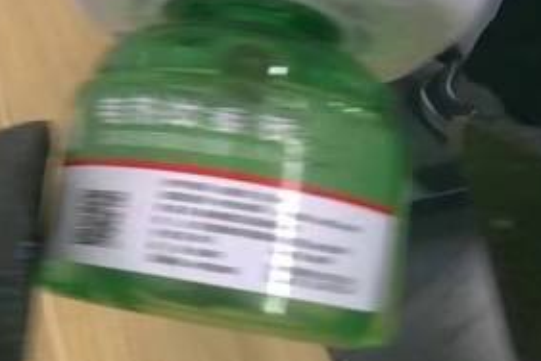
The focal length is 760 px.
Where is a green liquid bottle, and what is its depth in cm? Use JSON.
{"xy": [229, 189], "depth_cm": 7.4}
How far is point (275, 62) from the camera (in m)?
0.080
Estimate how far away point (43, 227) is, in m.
0.076
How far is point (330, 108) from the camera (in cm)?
7.9
